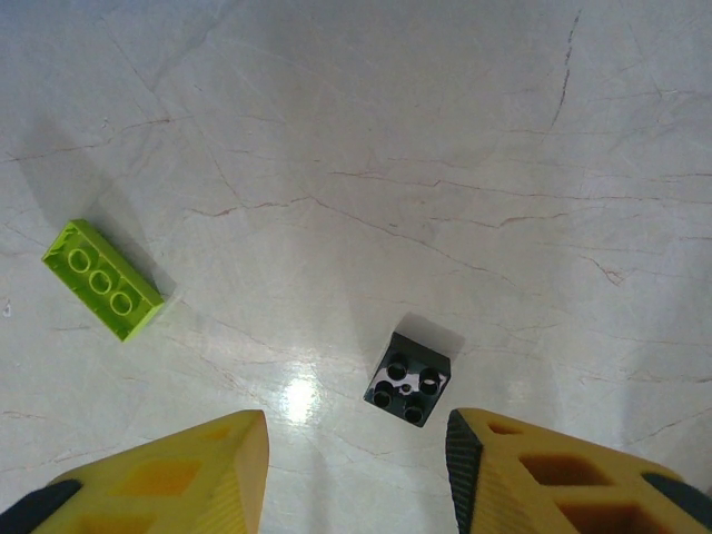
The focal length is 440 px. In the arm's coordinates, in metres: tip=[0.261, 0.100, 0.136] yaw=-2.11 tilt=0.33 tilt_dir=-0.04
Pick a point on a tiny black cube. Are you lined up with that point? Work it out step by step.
Tiny black cube: pixel (412, 377)
Spot straight below the gripper: (397, 295)
Offset right in the image ≈ 0.007 m
Offset up in the image ≈ -0.035 m
Image right, in the arm's axes = (cos(yaw), sin(yaw)) = (cos(-2.11), sin(-2.11)) = (-0.513, -0.858)
Image up, in the arm's axes = (-sin(yaw), cos(yaw)) = (0.858, -0.513)
Move = offset right × image right + offset up × image up = 0.007 × (-0.513, -0.858) + (-0.035) × (0.858, -0.513) = (-0.034, 0.012) m
New position = tip + move = (0.261, 0.100) + (-0.034, 0.012) = (0.227, 0.112) m
Length of the move = √((-0.034)² + 0.012²) = 0.036 m
Lined up (within 0.02 m)? 0.036 ≥ 0.02, so no
